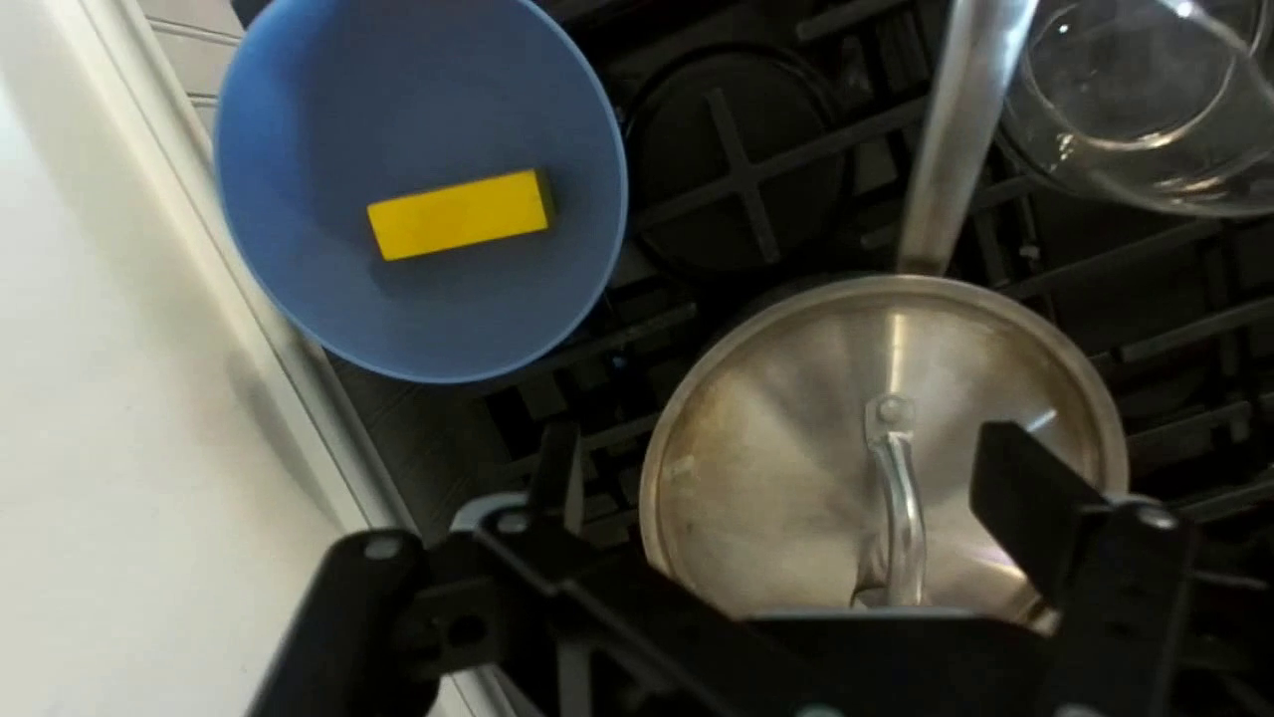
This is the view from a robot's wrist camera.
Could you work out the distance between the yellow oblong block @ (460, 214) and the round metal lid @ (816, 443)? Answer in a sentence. A straight line from the yellow oblong block to the round metal lid would be 19.0 cm long.
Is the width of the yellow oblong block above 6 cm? No
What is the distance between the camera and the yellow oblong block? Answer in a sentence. The yellow oblong block sits 33.8 cm from the camera.
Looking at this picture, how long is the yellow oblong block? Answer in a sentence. Measured end to end, the yellow oblong block is approximately 8.3 cm.
